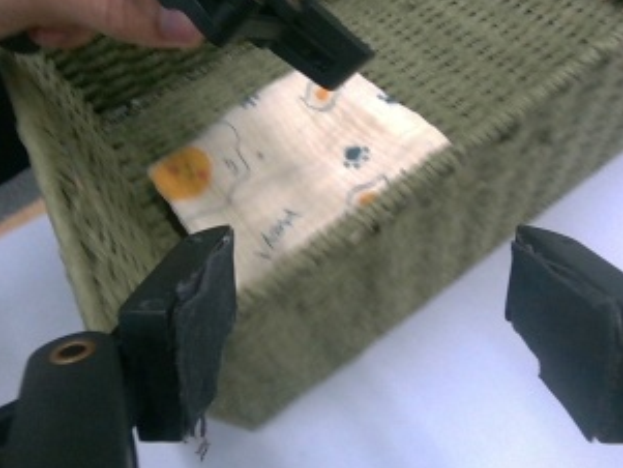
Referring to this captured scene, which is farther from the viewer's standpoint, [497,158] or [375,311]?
[375,311]

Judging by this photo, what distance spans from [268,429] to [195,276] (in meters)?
0.165

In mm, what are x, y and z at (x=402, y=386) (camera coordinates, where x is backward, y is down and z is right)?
(-216, 74, 44)

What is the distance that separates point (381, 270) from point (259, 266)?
92mm

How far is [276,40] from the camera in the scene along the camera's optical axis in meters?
0.189

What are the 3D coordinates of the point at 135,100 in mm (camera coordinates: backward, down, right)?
(-343, -100, -132)

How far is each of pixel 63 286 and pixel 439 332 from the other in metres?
0.229

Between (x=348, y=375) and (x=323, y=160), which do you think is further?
(x=323, y=160)

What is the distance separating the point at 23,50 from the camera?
195 mm

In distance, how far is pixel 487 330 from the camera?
22.1cm

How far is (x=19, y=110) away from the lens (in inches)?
7.27

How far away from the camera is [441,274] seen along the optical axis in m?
0.212

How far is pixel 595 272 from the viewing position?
7.4 centimetres

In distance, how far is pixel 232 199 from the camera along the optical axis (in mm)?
264

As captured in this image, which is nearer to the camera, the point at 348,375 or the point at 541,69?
the point at 348,375

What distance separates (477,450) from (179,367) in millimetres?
176

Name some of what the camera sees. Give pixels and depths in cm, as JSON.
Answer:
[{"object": "cloth", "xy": [292, 168], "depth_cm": 26.8}, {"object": "basket wall", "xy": [477, 189], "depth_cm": 16.1}]

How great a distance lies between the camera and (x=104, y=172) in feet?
0.829
